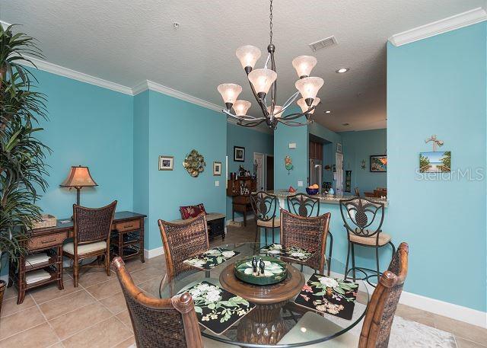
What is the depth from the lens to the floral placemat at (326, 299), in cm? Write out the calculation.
Edges: (296, 296), (353, 312)
Real size parallel to the image plane: about 31.5 cm
Apparent size = sqrt((353 - 296)^2 + (312 - 296)^2) = 59 px
Focal length: about 230 px
Depth = focal length * real size / apparent size = 230 * 31.5 / 59 = 122.8 cm
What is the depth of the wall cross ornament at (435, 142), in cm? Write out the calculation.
Edges: (430, 136), (440, 148)
Real size parallel to the image plane: about 15.6 cm
Apparent size = sqrt((440 - 430)^2 + (148 - 136)^2) = 16 px
Depth = focal length * real size / apparent size = 230 * 15.6 / 16 = 224.2 cm
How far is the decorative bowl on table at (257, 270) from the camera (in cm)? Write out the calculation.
Edges: (234, 270), (287, 270)
Real size parallel to the image plane: about 33.1 cm
Apparent size = 287 - 234 = 53 px
Depth = focal length * real size / apparent size = 230 * 33.1 / 53 = 143.6 cm
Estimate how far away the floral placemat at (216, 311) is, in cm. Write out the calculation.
Edges: (181, 289), (238, 322)
Real size parallel to the image plane: about 32.1 cm
Apparent size = sqrt((238 - 181)^2 + (322 - 289)^2) = 66 px
Depth = focal length * real size / apparent size = 230 * 32.1 / 66 = 111.9 cm
